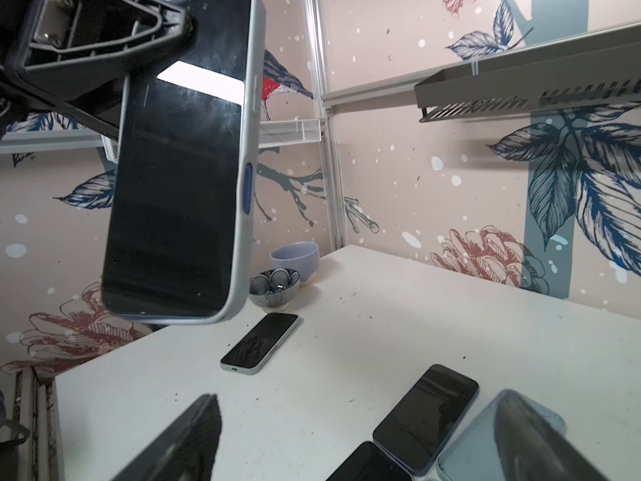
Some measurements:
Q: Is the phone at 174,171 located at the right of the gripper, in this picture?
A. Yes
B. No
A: B
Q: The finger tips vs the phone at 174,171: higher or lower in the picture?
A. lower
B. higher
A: A
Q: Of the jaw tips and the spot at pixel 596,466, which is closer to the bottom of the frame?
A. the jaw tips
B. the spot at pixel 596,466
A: B
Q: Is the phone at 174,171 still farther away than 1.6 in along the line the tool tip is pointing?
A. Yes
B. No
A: A
